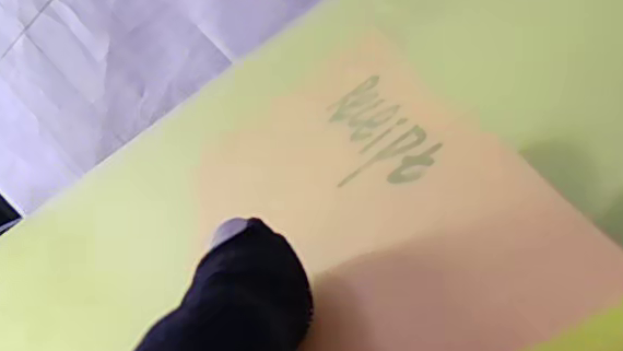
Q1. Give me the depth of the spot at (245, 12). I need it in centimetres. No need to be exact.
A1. Roughly 63 cm

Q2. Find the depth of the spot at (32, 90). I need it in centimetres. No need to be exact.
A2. Roughly 74 cm

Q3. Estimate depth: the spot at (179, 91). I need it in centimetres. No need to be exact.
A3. Roughly 68 cm

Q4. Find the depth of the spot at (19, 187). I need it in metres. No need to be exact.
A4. Roughly 0.83 m

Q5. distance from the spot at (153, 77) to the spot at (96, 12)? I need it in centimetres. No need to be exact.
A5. Roughly 8 cm

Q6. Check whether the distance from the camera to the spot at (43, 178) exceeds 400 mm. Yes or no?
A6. Yes

